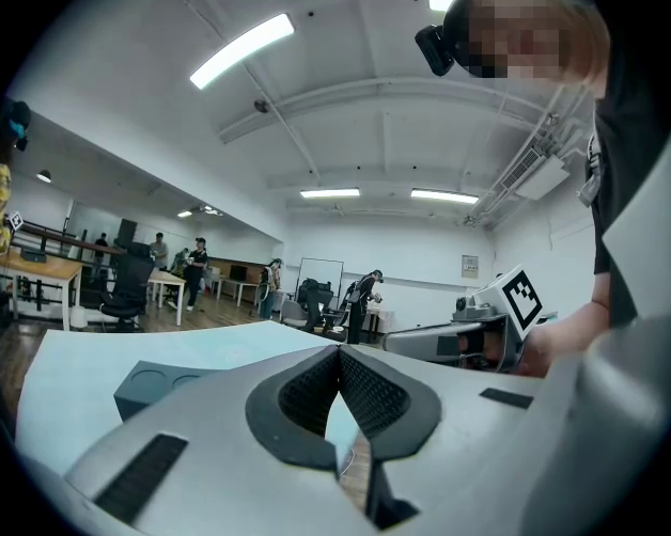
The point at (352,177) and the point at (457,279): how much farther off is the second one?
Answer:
0.46 m.
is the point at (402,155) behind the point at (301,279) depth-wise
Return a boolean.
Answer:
False
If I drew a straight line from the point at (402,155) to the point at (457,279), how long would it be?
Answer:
3.17 m.
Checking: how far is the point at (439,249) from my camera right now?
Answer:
3.67 m.
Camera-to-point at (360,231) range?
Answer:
4.18 m.
